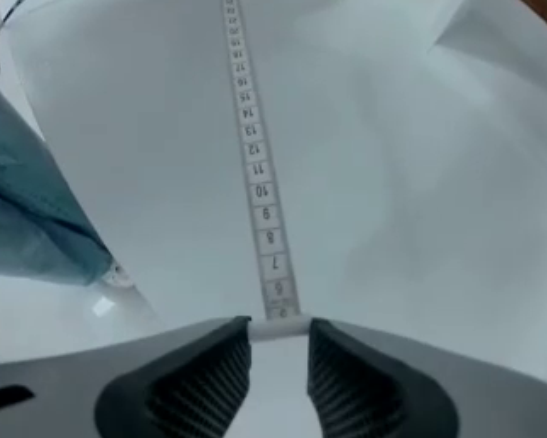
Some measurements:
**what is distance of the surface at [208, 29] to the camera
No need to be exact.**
Approximately 22 centimetres.

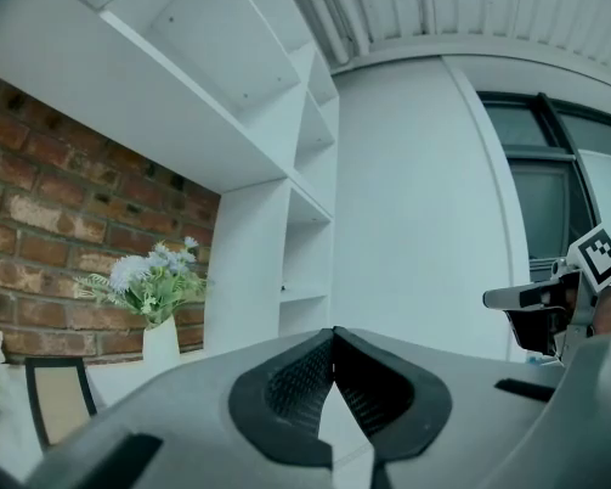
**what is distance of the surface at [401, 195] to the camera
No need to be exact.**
Approximately 83 centimetres.

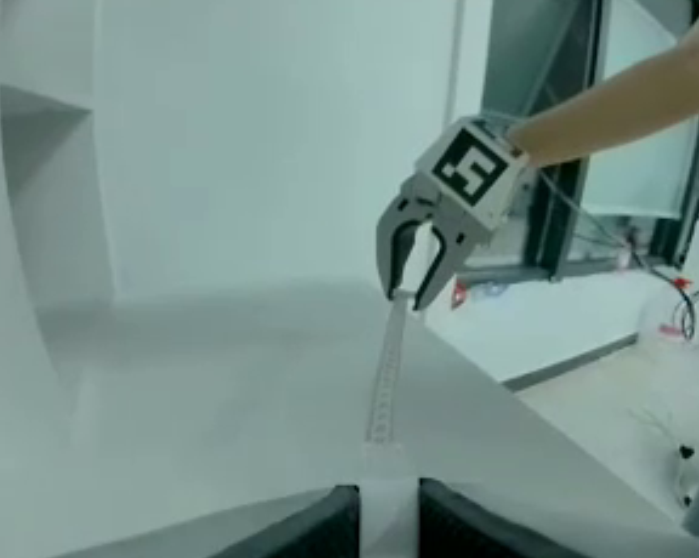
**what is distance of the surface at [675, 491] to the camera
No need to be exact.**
Approximately 90 centimetres.

